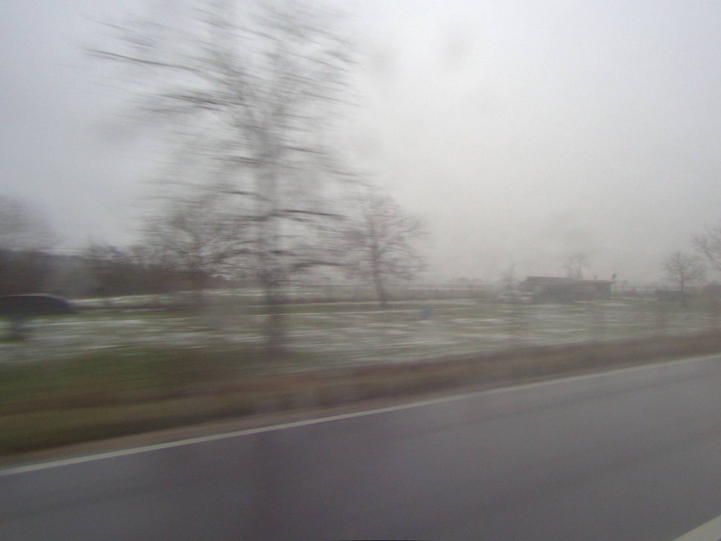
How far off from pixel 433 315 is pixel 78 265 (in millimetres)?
20940

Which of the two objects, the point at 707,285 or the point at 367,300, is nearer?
the point at 707,285

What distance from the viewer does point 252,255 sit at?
14.4 m

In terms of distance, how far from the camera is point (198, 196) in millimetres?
13540

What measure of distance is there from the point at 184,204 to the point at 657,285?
16576 millimetres

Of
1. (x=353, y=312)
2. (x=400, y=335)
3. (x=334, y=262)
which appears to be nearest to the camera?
(x=334, y=262)

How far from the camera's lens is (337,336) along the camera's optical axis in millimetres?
18615

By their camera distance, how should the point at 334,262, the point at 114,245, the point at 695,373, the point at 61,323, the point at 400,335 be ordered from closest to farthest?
the point at 695,373, the point at 114,245, the point at 334,262, the point at 400,335, the point at 61,323

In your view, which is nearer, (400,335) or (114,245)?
(114,245)

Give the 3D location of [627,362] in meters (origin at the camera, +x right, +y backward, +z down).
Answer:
(5.32, -8.52, 1.75)

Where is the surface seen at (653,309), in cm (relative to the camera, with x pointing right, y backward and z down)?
(1103, -1613, 140)

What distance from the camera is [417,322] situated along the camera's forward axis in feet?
79.5

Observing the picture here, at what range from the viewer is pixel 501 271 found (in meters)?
52.8

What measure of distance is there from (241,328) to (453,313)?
22309 mm

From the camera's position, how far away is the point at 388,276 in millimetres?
13250

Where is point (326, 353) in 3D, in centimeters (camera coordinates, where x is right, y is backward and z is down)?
(-107, -1438, 258)

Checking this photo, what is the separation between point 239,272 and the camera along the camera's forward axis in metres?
12.6

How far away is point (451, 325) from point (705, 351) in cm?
1343

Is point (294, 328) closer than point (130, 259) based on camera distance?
No

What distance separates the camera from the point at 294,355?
13.7 meters

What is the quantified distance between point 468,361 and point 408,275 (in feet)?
11.3

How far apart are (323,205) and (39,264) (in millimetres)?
30231

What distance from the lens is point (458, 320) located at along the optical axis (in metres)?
26.0
